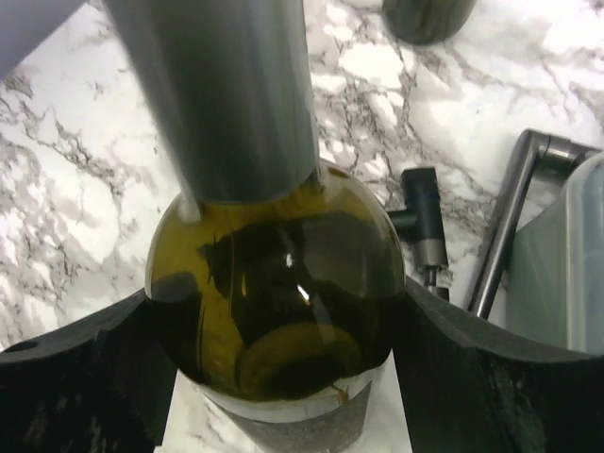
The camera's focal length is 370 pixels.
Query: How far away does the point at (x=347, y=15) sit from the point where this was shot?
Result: I'd say 0.326 meters.
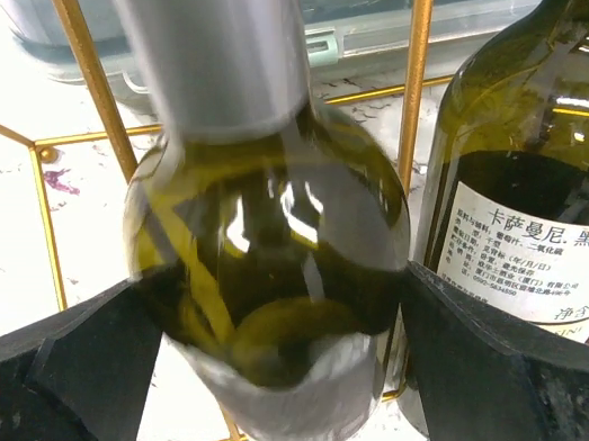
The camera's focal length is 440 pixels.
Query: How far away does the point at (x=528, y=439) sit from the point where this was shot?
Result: I'd say 0.064 meters.
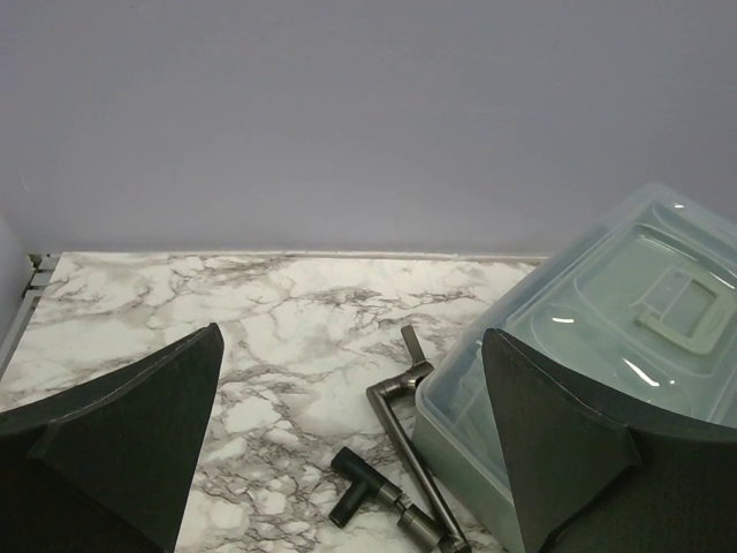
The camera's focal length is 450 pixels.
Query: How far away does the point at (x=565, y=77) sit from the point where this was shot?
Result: I'd say 0.547 meters.
